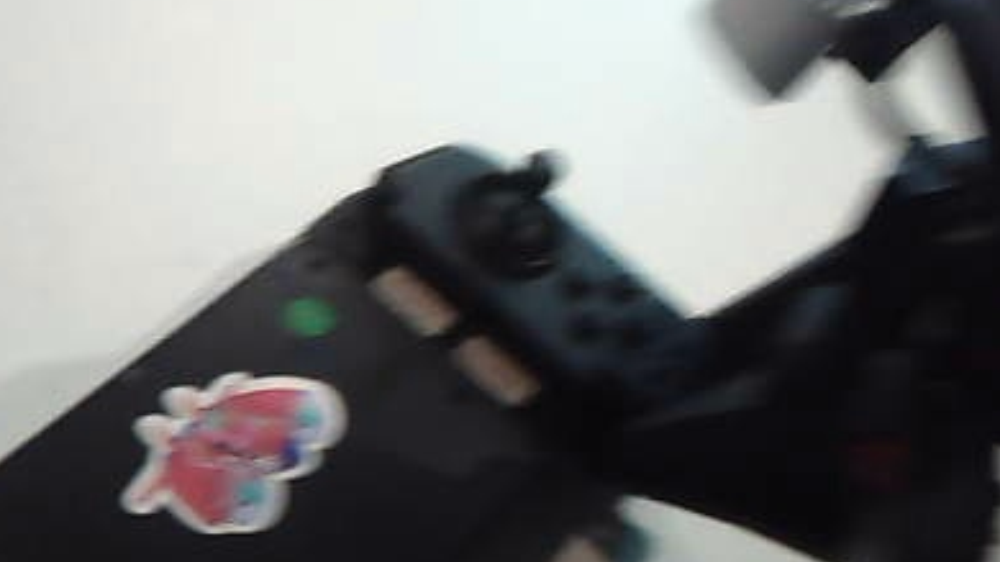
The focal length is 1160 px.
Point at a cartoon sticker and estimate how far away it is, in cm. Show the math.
Pixel: (250, 434)
Opposite edges: (137, 435), (317, 467)
Apparent size = sqrt((317 - 137)**2 + (467 - 435)**2) = 183 px
Real size ~ 3.8 cm
Depth = focal length * real size / apparent size = 1160 * 3.8 / 183 = 24.1 cm
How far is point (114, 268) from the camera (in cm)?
28.0
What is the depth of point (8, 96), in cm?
28.8
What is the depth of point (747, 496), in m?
0.245
